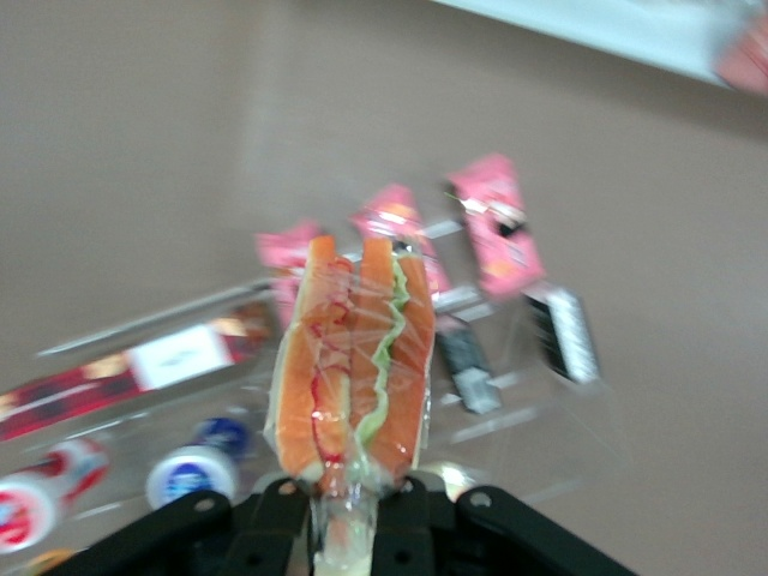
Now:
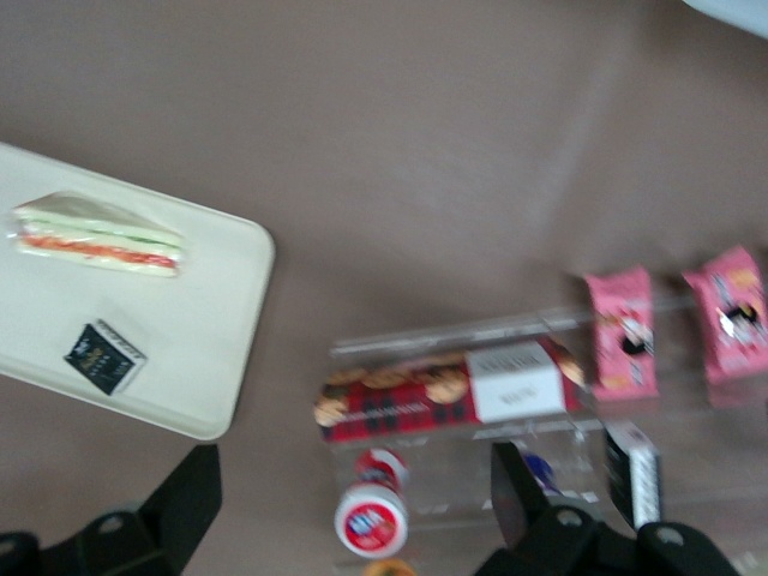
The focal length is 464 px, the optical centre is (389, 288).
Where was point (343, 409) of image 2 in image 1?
[13, 405]
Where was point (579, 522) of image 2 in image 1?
on the gripper
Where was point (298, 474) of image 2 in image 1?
hidden
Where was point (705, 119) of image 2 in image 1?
[361, 71]
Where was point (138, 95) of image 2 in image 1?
out of view
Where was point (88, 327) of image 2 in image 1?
out of view
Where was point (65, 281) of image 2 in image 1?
out of view
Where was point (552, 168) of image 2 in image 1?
[230, 137]
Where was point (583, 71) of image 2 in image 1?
[239, 40]
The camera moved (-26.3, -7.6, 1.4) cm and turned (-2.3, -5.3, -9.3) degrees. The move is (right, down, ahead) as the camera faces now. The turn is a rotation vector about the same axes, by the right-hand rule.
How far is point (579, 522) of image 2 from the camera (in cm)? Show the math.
Match in image 1: it moves with the camera, so can't triangulate
Depth by eye ≈ 9.3 cm
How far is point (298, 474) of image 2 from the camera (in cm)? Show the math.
Match in image 1: hidden, so can't triangulate
Depth by eye ≈ 54.9 cm
